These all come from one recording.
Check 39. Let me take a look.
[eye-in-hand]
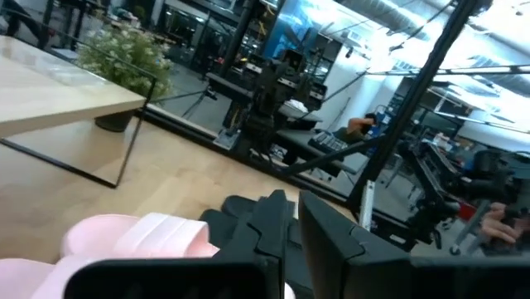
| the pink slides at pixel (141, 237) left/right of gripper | Left |
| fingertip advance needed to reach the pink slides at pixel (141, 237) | 12.1 centimetres |
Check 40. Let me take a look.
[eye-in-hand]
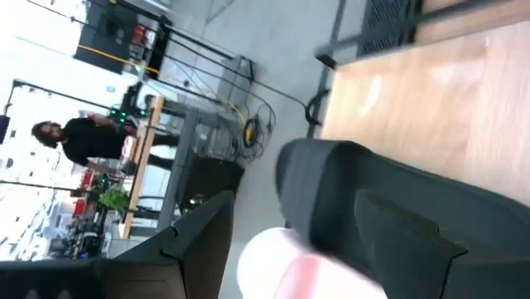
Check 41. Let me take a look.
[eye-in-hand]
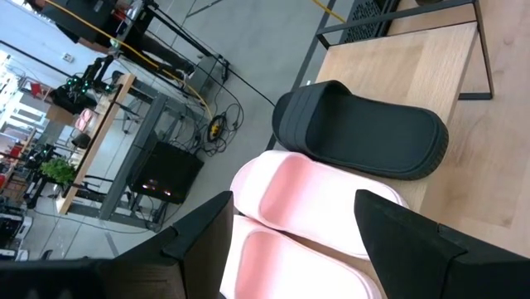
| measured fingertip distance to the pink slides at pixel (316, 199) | 19.8 centimetres |
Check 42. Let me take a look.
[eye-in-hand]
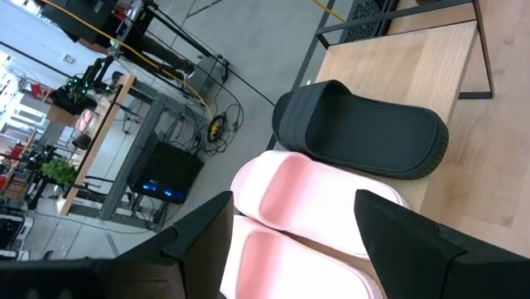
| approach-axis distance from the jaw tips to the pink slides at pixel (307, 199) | 17.3 centimetres |
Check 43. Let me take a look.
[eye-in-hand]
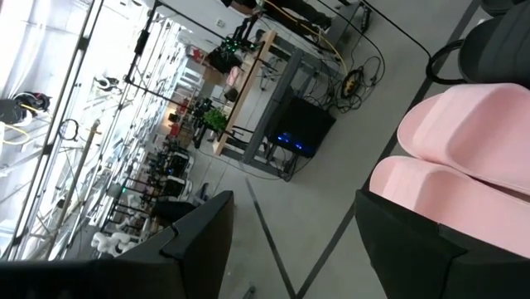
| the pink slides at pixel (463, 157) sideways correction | Right 18.5 centimetres |
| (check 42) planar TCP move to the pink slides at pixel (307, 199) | Right 3.5 centimetres, down 10.0 centimetres |
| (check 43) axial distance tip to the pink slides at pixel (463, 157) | 15.1 centimetres |
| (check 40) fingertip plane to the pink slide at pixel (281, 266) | 8.3 centimetres |
